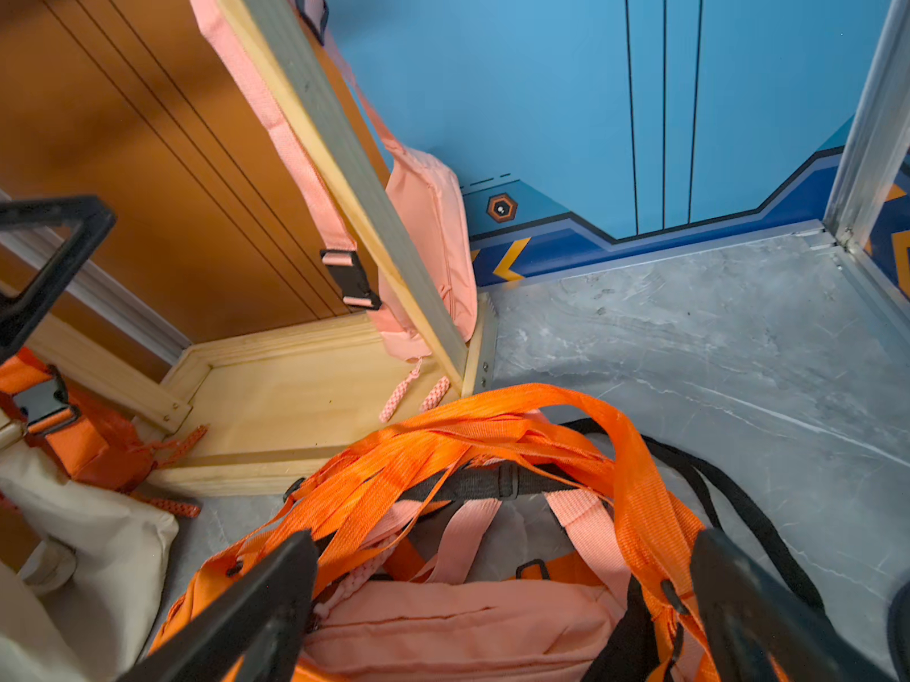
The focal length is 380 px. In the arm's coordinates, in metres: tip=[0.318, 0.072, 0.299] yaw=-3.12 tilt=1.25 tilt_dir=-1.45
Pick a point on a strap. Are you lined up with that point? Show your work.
Strap: pixel (681, 460)
Spot straight below the gripper: (598, 655)
Gap right in the image ≈ 0.090 m
Gap up in the image ≈ 0.145 m
Image right, in the arm's axes = (cos(yaw), sin(yaw)) = (cos(-3.12), sin(-3.12)) = (-1.000, -0.022)
Image up, in the arm's axes = (-sin(yaw), cos(yaw)) = (0.022, -1.000)
Move = gap right × image right + gap up × image up = 0.090 × (-1.000, -0.022) + 0.145 × (0.022, -1.000) = (-0.087, -0.147) m
New position = tip + move = (0.318, 0.072) + (-0.087, -0.147) = (0.231, -0.075) m
Distance to move = √((-0.087)² + (-0.147)²) = 0.171 m
Lined up (within 0.02 m)? 0.171 ≥ 0.02, so no
